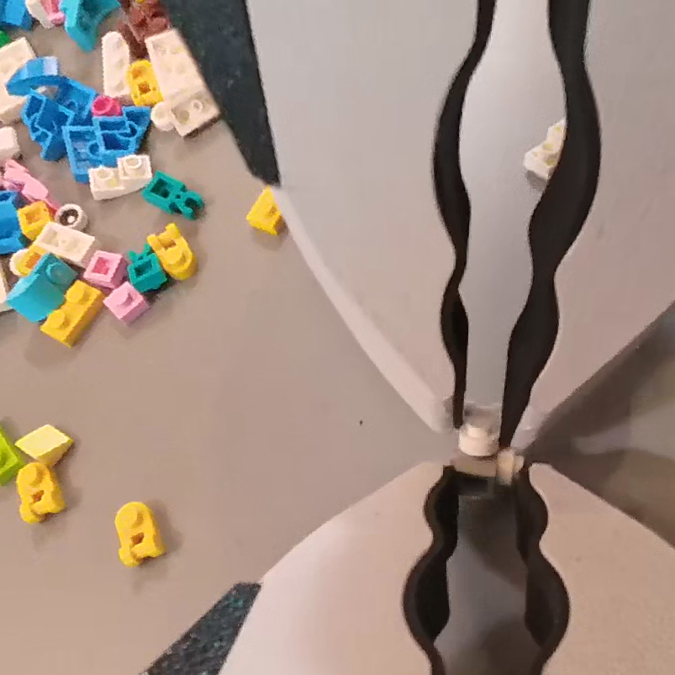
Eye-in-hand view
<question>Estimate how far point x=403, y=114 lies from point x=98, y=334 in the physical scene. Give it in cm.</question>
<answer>13 cm</answer>
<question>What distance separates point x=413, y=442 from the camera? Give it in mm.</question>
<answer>Depth: 152 mm.</answer>
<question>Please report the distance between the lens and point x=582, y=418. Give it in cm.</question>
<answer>About 14 cm.</answer>
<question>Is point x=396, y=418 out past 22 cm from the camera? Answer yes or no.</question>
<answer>no</answer>
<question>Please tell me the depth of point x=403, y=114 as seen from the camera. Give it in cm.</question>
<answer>Approximately 9 cm.</answer>
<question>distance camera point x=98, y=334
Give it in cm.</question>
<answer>The camera is 20 cm from point x=98, y=334.</answer>
